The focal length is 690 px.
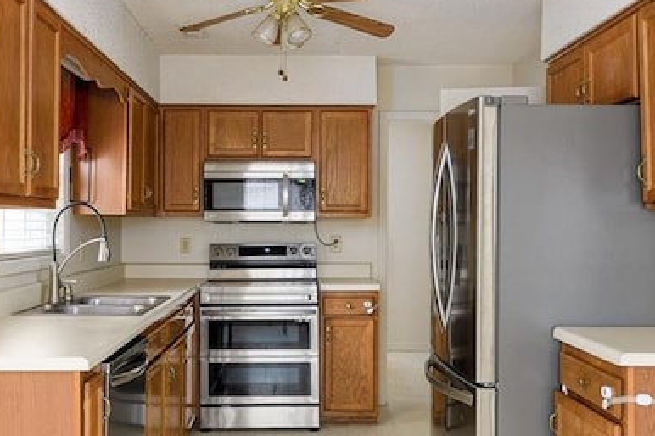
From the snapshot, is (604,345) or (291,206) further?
(291,206)

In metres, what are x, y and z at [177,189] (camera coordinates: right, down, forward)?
(-1.01, -0.19, 4.58)

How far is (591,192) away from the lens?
260 cm

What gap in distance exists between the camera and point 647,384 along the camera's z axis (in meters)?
2.08

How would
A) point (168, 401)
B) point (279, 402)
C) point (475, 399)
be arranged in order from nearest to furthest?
point (475, 399) → point (168, 401) → point (279, 402)

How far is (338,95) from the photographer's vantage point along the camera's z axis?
4662 mm

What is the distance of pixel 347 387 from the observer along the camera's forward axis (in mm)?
4468

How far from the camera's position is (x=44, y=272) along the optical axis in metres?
3.23

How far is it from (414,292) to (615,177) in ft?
15.2

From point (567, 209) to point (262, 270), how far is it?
2501 mm

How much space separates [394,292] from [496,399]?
4539 mm

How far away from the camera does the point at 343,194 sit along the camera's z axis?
4.66 meters

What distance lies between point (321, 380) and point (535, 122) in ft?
8.07

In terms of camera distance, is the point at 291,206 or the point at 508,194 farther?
the point at 291,206

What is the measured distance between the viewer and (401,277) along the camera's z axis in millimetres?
7142

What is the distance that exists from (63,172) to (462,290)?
84.7 inches

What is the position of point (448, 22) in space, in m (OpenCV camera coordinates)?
(0.67, -1.09, 3.97)

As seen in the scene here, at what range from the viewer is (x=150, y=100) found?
4.28m

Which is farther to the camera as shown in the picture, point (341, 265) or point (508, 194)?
point (341, 265)

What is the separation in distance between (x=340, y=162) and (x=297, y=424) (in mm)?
1724

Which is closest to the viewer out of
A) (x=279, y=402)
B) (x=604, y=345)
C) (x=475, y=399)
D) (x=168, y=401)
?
(x=604, y=345)

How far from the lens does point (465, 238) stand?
2.71m

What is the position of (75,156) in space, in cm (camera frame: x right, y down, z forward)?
(-137, -33, 368)
